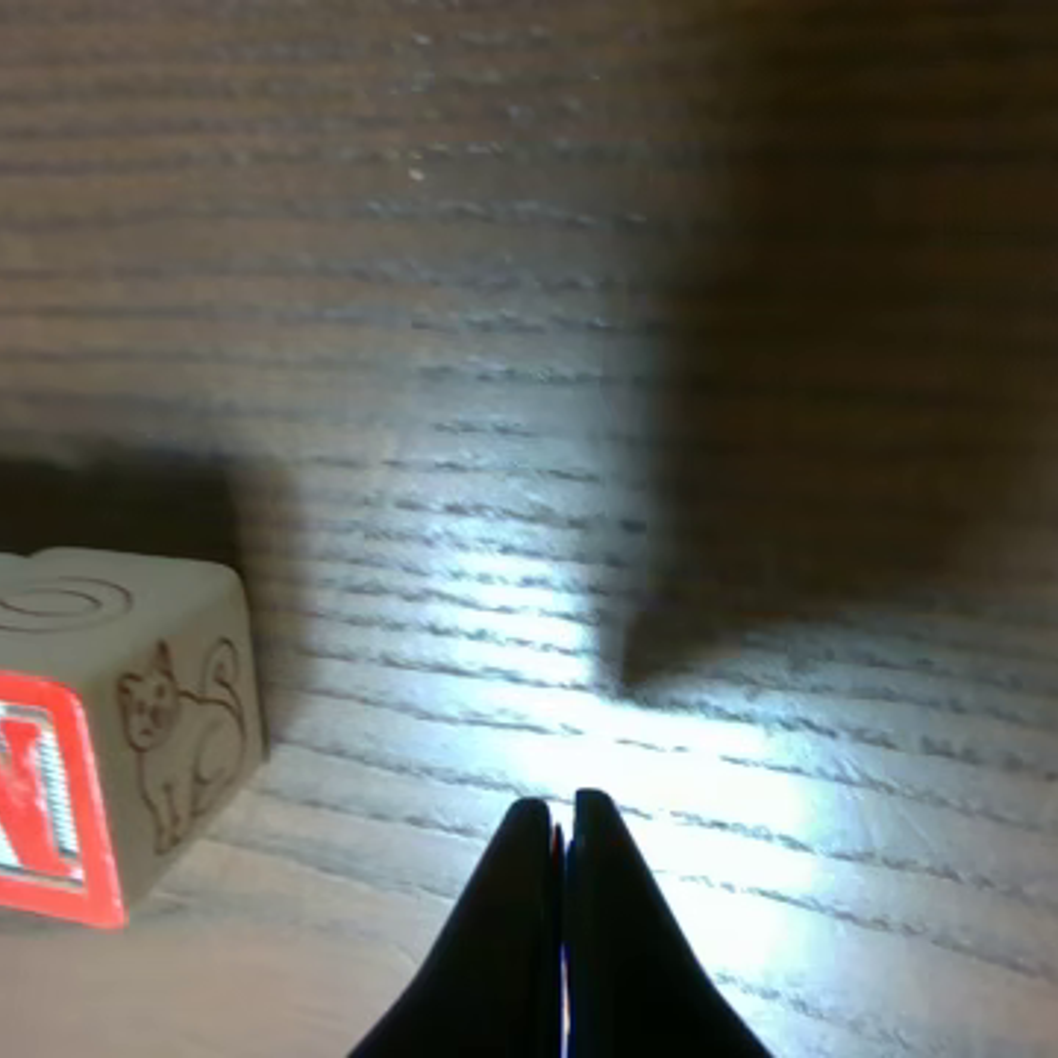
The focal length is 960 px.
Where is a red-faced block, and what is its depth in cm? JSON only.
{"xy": [60, 703], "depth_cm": 9.1}
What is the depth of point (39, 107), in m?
0.10
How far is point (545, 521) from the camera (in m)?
0.10
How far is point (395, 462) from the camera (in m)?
0.11
